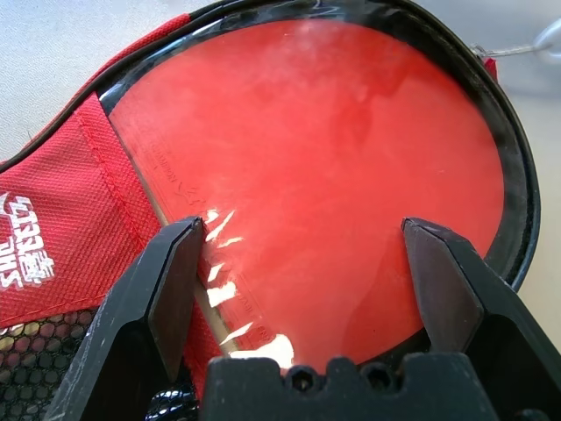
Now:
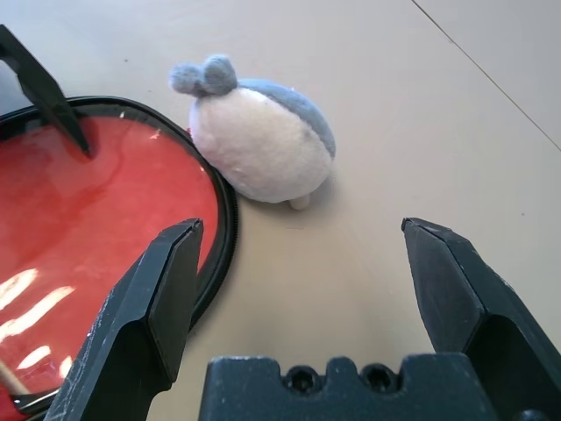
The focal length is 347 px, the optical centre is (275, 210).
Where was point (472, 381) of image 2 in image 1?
on the gripper
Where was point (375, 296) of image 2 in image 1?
out of view
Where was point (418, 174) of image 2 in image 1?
out of view
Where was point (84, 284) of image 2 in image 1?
[309, 223]
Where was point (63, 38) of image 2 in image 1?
out of view
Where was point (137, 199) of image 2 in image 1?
[383, 121]
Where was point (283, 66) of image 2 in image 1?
out of view
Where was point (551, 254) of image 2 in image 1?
out of view
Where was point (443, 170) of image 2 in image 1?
out of view
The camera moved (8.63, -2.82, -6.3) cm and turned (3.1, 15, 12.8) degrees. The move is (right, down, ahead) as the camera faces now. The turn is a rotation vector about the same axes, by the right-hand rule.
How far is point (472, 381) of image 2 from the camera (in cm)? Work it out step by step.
In image 1: it moves with the camera, so can't triangulate
Depth ≈ 5.8 cm
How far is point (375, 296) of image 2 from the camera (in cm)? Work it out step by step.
In image 1: out of view, so can't triangulate
Depth ≈ 23.0 cm
